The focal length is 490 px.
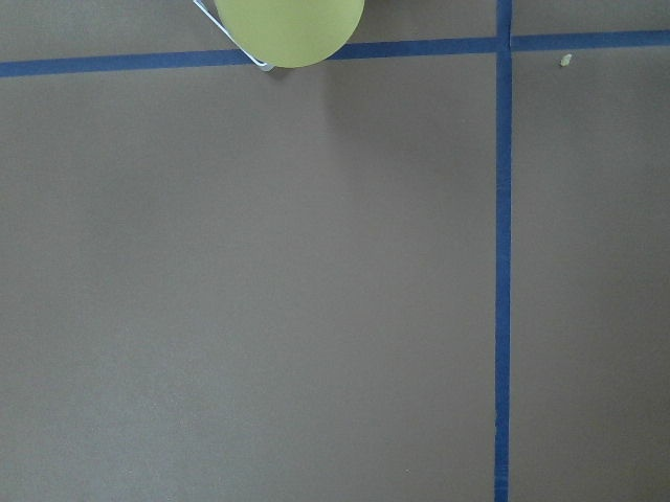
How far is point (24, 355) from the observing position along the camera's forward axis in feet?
1.183

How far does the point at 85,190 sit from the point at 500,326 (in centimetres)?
30.7

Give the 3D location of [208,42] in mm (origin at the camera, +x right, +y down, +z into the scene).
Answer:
(-85, -142, 327)

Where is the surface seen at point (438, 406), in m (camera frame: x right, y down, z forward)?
(0.074, 0.109, 0.349)

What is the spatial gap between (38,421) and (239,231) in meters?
0.214

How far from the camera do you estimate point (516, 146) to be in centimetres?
32.5

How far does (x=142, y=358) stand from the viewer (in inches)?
14.03

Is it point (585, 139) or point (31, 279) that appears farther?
point (31, 279)

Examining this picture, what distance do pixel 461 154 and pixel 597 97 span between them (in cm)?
9.4

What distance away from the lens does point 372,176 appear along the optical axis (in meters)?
0.332

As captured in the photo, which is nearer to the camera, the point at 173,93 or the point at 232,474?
the point at 173,93

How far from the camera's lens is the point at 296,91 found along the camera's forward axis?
0.328m

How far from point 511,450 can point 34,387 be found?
35.5cm

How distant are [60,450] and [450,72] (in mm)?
395

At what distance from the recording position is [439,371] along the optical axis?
346 mm

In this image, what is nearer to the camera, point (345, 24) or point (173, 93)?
point (345, 24)

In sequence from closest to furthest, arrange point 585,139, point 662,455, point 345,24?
point 345,24, point 585,139, point 662,455

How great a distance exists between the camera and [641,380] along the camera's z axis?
33.9cm

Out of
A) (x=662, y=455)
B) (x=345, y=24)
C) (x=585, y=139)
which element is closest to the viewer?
(x=345, y=24)

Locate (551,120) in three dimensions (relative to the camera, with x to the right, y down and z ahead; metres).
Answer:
(0.142, -0.088, 0.321)

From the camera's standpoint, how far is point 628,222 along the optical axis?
327 millimetres

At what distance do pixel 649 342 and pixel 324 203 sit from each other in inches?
9.64

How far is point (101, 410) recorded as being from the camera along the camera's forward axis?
363mm
